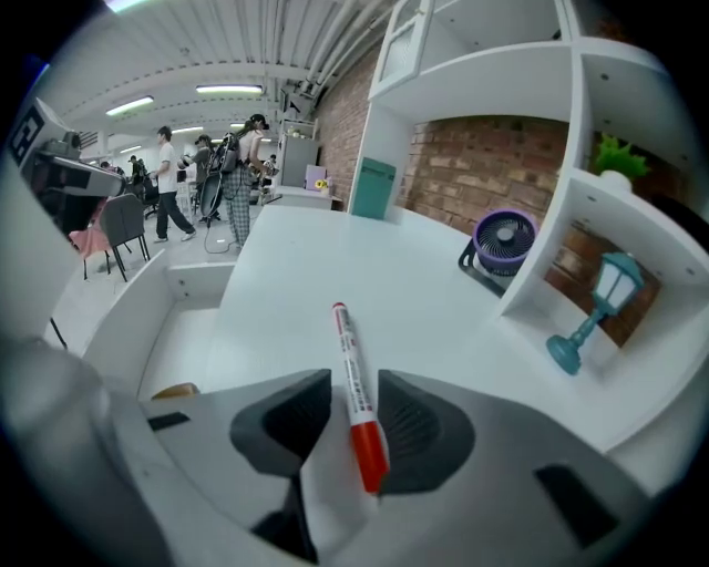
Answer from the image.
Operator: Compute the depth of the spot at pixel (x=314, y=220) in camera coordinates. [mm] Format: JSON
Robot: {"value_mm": 489}
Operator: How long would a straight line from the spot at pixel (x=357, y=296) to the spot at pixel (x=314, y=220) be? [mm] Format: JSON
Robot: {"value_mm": 382}
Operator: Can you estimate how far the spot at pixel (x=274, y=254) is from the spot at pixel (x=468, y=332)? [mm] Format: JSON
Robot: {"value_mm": 302}
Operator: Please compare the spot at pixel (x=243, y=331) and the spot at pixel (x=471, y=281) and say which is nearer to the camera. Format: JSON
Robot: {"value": "spot at pixel (x=243, y=331)"}
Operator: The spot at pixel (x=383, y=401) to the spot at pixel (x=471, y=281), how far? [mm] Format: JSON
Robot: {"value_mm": 351}
